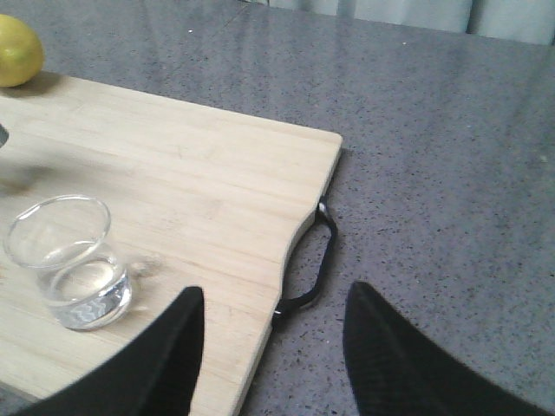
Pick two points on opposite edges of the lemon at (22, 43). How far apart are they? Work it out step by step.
Real size ≈ 5.5 cm
Edges: (22, 22), (22, 83)
Apparent size = 83 - 22 = 61 px
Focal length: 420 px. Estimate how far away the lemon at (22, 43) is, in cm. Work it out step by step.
Depth = focal length · real size / apparent size = 420 · 5.5 / 61 = 37.9 cm
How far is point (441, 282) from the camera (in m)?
0.279
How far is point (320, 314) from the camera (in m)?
0.259
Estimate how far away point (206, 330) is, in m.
0.231
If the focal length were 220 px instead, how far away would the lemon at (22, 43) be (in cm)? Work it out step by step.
Depth = focal length · real size / apparent size = 220 · 5.5 / 61 = 19.8 cm
